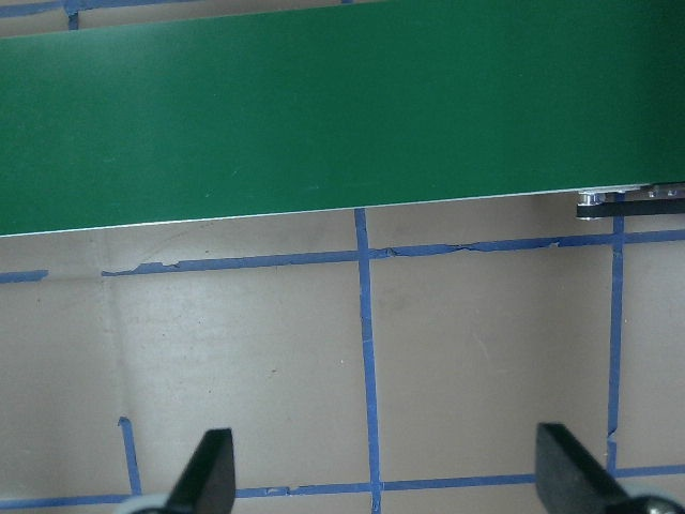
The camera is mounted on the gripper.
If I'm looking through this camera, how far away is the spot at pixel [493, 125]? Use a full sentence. From the viewpoint of this photo, the spot at pixel [493, 125] is 0.380 metres away.
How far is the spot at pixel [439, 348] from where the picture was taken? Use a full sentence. The estimated depth of the spot at pixel [439, 348] from the camera is 0.482 metres.
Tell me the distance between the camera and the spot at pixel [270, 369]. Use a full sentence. The distance from the camera to the spot at pixel [270, 369] comes out to 0.487 metres.
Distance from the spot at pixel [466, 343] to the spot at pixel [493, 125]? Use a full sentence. The spot at pixel [493, 125] and the spot at pixel [466, 343] are 0.209 metres apart.
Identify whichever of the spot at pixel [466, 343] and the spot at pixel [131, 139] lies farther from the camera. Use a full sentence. Out of the spot at pixel [466, 343] and the spot at pixel [131, 139], the one further from the camera is the spot at pixel [466, 343].
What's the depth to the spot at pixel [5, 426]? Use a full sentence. Seen from the camera, the spot at pixel [5, 426] lies at a depth of 0.499 metres.
